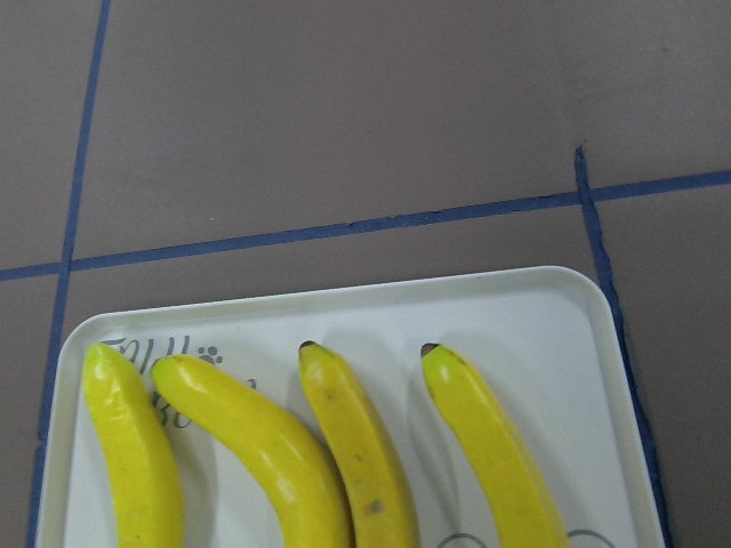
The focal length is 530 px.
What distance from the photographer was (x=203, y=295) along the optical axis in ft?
1.304

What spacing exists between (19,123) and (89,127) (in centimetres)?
7.9

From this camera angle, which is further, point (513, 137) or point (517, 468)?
point (513, 137)

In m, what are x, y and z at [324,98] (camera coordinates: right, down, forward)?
(-0.034, -0.146, 0.434)

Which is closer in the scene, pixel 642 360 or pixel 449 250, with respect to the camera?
pixel 642 360

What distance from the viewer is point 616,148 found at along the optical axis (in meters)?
0.370

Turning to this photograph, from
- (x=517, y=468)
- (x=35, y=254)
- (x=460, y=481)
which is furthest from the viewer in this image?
(x=35, y=254)

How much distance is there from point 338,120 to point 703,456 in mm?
335

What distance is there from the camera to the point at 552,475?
1.017 ft

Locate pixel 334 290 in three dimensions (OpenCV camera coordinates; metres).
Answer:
(-0.022, 0.009, 0.364)

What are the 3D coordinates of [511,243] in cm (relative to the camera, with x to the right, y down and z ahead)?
(9.9, -2.3, 36.3)

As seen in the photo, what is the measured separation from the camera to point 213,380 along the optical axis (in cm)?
33.9

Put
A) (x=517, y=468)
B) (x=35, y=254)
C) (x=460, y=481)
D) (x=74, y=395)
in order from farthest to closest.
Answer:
(x=35, y=254) → (x=74, y=395) → (x=460, y=481) → (x=517, y=468)

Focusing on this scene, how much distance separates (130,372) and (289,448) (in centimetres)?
13.2

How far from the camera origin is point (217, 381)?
1.110ft

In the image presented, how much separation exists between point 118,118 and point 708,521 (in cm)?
52.5

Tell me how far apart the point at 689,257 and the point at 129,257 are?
1.316 ft

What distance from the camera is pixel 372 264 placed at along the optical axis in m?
0.378

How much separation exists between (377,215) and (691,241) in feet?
0.681

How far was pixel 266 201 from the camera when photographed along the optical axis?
41.2 centimetres

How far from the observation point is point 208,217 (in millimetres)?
418

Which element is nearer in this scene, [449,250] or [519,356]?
[519,356]

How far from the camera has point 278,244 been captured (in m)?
0.399
